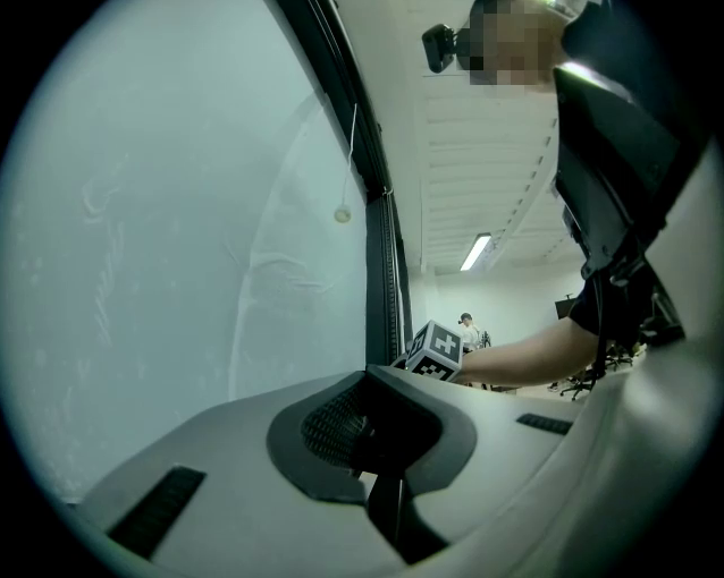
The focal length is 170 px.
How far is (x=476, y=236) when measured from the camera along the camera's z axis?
2353 mm

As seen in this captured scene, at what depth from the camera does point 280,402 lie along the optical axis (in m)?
0.065

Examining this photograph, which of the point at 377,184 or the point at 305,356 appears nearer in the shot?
the point at 305,356

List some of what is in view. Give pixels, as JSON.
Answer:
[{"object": "person", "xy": [466, 328]}]

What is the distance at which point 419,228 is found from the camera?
2291 mm

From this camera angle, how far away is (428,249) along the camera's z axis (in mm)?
2739

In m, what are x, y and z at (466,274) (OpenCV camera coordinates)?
(2.149, -0.295, 3.170)

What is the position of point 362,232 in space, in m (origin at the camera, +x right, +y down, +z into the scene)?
(0.002, -0.187, 0.551)

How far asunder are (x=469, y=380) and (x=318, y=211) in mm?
386

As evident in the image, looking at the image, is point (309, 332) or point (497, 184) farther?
point (497, 184)

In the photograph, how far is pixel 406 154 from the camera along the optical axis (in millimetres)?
1374

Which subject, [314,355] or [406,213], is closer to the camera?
[314,355]

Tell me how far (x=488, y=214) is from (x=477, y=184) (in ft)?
1.953

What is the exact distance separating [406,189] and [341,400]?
6.919 ft

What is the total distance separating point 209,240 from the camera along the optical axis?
0.339ft

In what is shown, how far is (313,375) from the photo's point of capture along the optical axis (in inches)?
8.80

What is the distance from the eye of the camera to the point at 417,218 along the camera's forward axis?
83.70 inches

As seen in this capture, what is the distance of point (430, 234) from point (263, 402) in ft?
8.951
